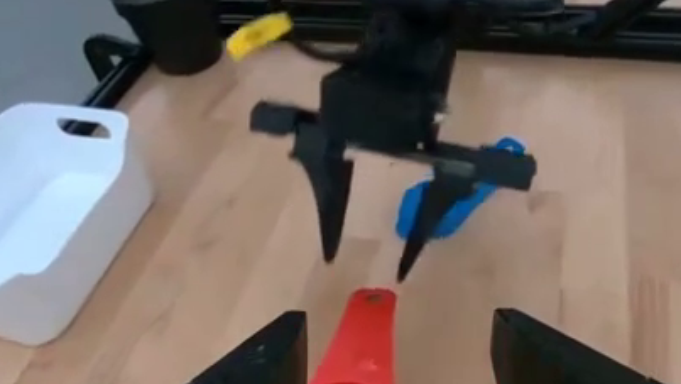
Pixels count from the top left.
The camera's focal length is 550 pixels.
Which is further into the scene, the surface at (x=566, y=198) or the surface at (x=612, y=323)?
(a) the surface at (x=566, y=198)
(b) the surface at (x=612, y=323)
a
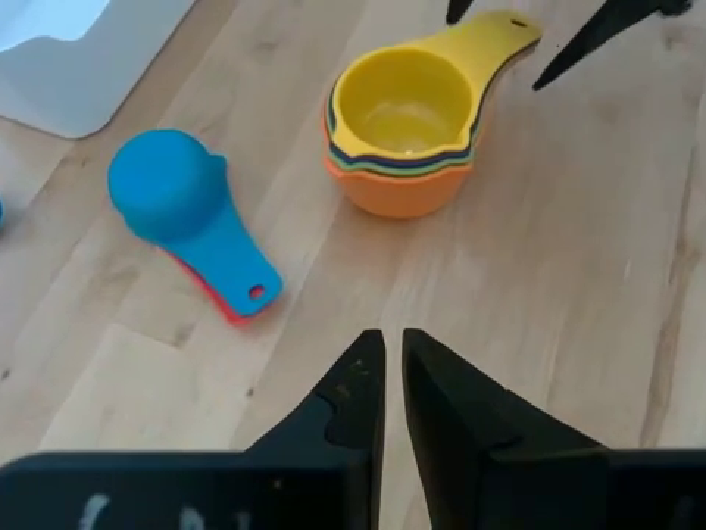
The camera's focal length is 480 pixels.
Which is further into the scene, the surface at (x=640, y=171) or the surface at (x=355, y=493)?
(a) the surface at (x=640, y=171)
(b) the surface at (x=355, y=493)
a
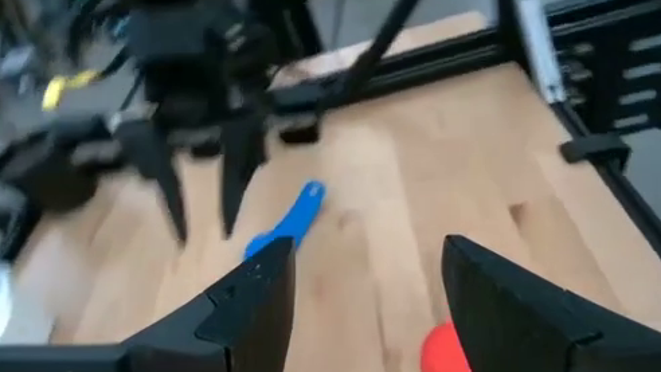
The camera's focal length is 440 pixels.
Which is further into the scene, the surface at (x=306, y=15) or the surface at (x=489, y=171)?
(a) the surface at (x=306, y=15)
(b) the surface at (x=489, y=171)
a
